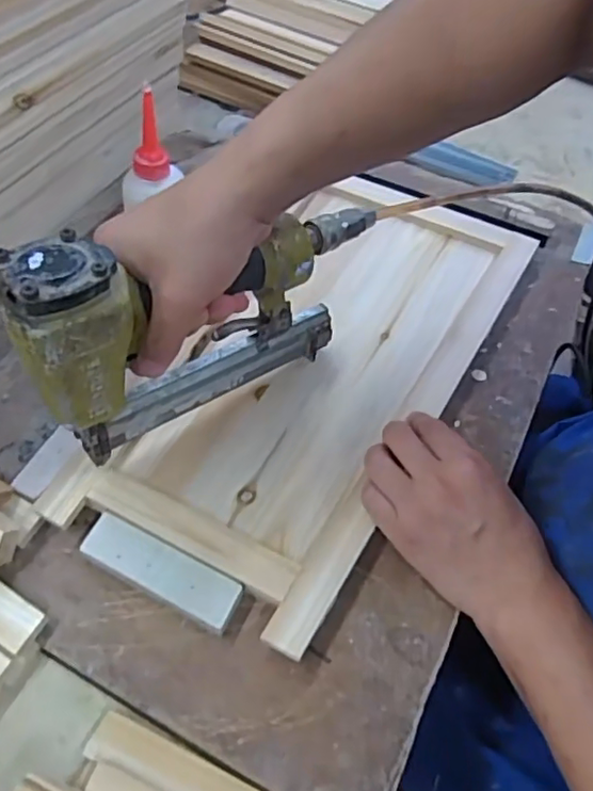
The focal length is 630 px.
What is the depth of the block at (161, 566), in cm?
41.8
